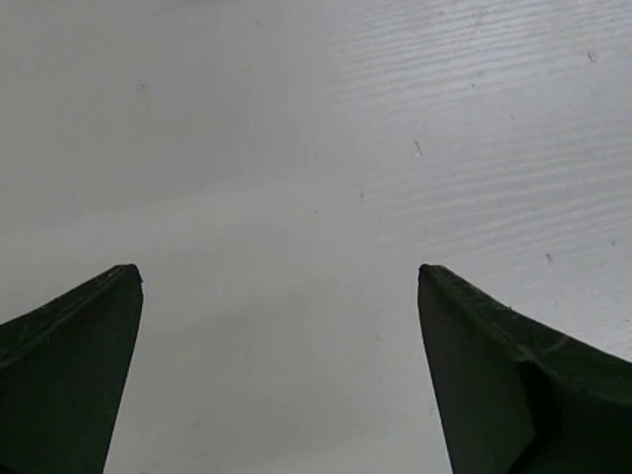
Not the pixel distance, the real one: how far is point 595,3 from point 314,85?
5.2in
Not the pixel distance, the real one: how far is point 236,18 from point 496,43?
4.8in
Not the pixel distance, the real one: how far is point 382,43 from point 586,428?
9.1in
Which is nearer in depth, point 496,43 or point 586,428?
Point 586,428
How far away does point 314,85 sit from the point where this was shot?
10.6in
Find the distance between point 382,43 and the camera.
10.5in
